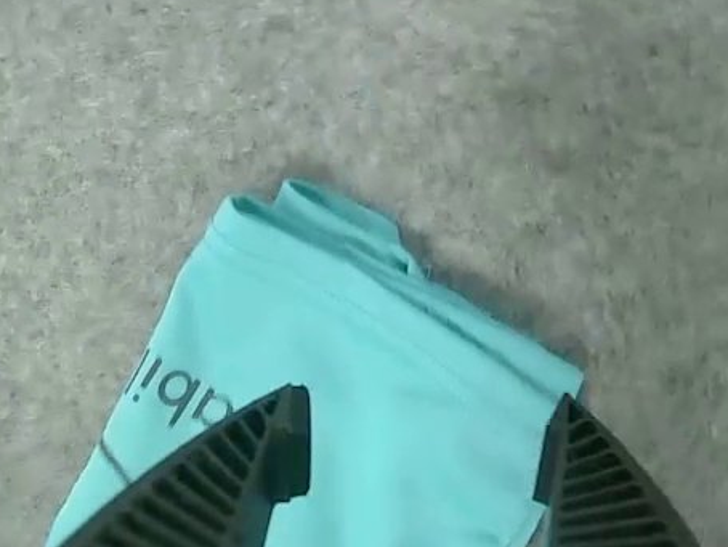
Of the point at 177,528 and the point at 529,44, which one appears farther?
the point at 529,44

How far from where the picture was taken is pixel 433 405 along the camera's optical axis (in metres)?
0.25

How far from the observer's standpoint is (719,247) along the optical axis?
0.822 feet

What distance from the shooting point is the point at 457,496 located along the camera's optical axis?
0.25m

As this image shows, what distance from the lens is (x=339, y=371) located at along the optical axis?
25.7 centimetres

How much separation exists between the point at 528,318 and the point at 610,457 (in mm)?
149

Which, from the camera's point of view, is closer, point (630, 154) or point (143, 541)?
point (143, 541)

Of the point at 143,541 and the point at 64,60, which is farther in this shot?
the point at 64,60

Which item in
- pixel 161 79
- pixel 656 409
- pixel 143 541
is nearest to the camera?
pixel 143 541

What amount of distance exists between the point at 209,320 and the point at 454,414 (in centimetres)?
9.5

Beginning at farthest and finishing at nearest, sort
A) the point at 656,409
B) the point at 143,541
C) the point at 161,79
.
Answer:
1. the point at 161,79
2. the point at 656,409
3. the point at 143,541

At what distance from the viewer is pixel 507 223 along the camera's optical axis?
260 millimetres

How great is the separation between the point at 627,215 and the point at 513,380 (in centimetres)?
7.1

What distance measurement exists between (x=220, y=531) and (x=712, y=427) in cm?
20.4

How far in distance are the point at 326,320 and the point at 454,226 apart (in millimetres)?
57

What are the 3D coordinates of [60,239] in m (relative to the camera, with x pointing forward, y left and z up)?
(0.281, 0.118, 0.013)

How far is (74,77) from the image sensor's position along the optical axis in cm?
28.6

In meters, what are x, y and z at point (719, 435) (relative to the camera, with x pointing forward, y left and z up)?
(0.244, -0.120, -0.055)

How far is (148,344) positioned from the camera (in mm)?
269

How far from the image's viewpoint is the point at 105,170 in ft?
0.92

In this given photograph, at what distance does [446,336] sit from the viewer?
250mm

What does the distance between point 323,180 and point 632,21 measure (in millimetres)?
124

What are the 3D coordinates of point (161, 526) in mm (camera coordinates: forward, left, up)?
(93, 26, -33)
